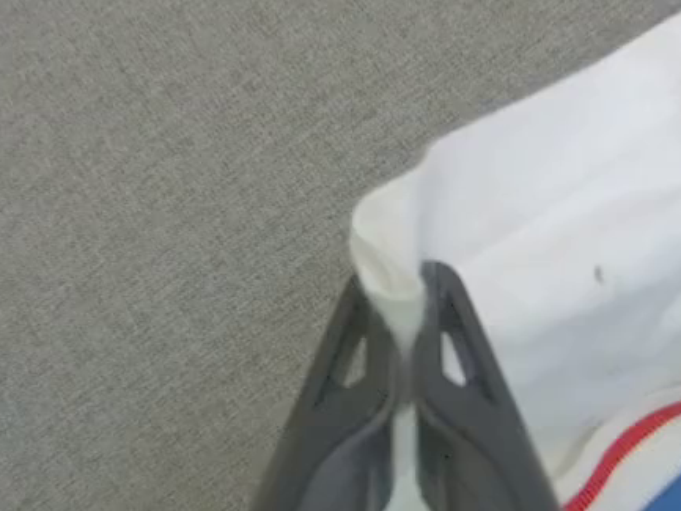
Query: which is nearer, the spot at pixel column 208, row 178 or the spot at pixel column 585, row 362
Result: The spot at pixel column 585, row 362.
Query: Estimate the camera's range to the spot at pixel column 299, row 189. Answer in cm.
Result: Approximately 20.6 cm.
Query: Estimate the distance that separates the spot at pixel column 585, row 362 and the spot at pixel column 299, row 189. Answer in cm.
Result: Approximately 8.5 cm.
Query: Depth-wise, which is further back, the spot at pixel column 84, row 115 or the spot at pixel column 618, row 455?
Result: The spot at pixel column 84, row 115.
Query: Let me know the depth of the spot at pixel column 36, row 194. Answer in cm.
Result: Approximately 22.7 cm.
